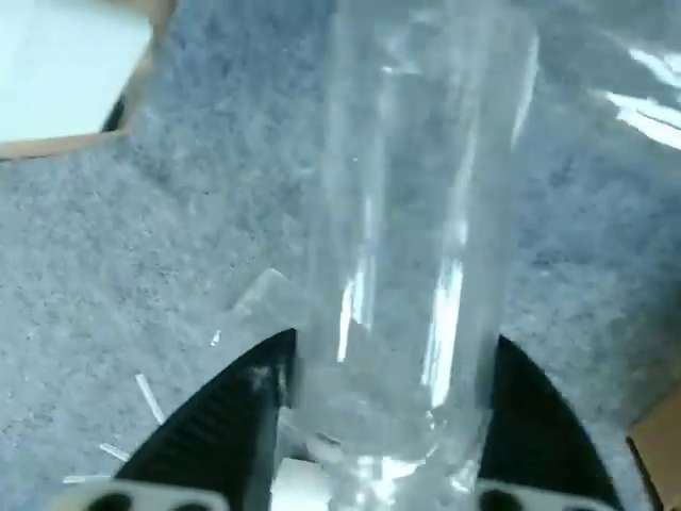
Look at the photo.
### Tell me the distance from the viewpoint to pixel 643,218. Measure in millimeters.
That's 155 millimeters.

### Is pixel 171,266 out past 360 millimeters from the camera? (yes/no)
No

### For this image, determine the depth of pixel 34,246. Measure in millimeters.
196 millimeters.

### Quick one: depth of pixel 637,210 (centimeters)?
Maybe 15.4 centimeters.

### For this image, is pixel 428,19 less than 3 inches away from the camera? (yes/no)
No

